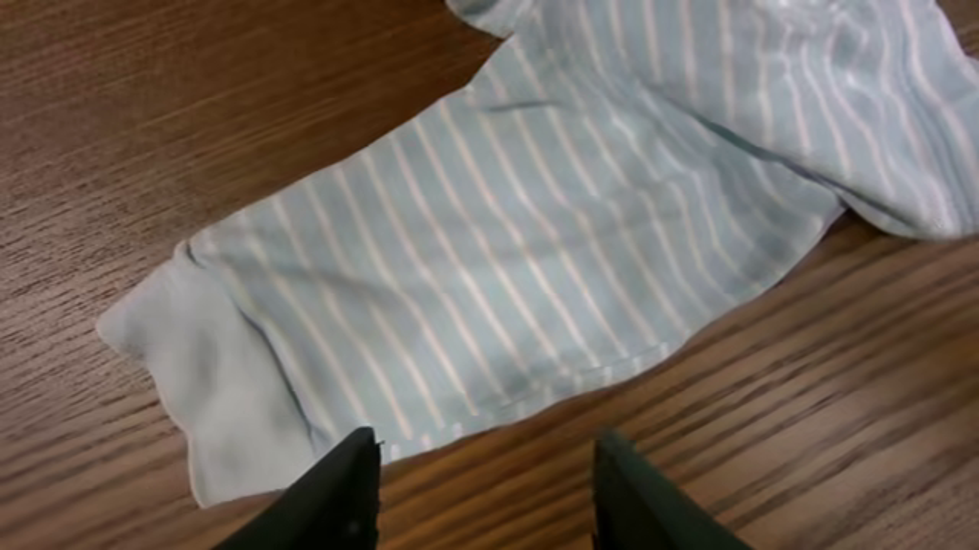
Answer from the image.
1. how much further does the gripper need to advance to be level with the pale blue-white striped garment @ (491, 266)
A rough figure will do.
Still 7 centimetres.
